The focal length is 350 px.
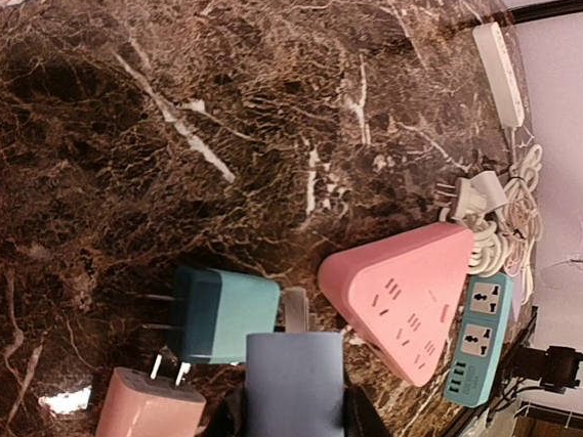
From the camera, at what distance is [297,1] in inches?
7.81

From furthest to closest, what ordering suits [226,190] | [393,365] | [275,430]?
[393,365]
[226,190]
[275,430]

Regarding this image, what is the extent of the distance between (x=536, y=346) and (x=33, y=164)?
1.004 m

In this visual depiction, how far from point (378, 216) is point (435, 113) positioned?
0.457 ft

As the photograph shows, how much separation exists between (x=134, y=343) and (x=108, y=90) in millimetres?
114

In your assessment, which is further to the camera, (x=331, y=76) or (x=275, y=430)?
(x=331, y=76)

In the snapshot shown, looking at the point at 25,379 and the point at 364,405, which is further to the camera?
the point at 25,379

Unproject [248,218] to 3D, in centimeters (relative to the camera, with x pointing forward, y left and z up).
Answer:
(18.2, 2.2, 0.0)

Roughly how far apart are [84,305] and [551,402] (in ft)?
3.380

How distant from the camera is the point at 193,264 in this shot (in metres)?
0.163

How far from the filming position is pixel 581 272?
0.621m

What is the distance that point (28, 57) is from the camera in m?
0.107

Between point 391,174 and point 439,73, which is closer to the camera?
point 391,174

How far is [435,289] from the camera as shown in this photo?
235 millimetres

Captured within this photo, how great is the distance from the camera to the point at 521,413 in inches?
27.39

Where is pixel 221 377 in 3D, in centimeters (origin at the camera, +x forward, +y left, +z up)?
(17.3, 3.7, -8.5)

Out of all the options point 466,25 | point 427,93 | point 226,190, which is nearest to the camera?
point 226,190

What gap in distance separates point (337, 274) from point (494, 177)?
0.265 metres

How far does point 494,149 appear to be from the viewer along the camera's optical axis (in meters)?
0.431

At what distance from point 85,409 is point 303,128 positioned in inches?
7.52

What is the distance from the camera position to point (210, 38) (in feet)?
0.533

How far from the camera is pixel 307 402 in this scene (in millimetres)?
79

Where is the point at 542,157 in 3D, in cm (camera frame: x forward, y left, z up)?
(67.2, -58.9, 14.4)
